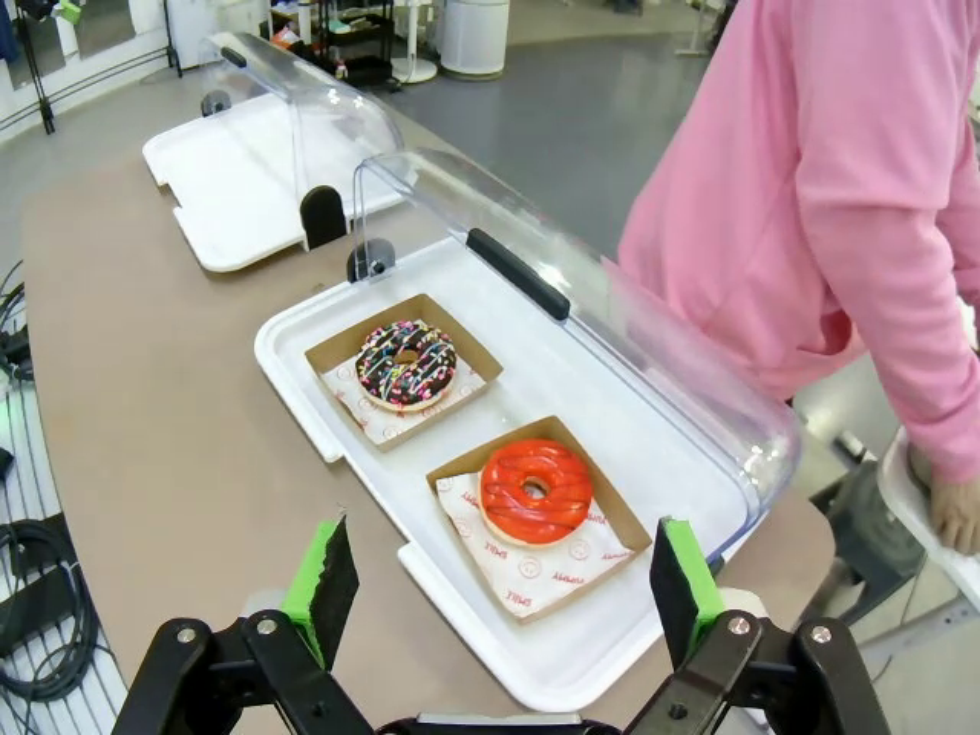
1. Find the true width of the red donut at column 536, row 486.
8.9 cm.
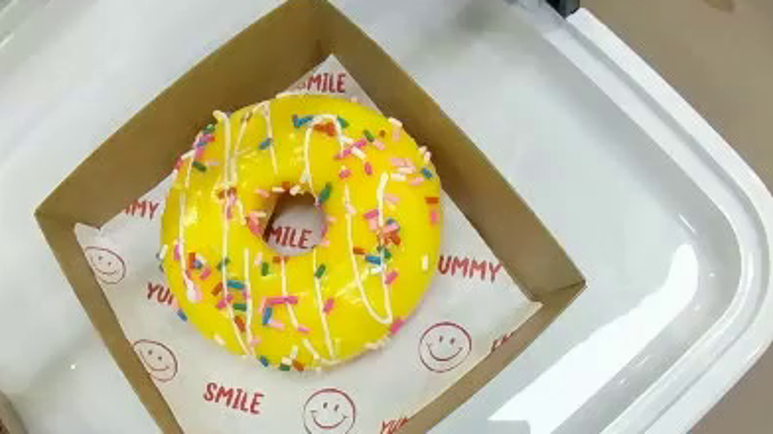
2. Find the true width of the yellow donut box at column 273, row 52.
13.7 cm.
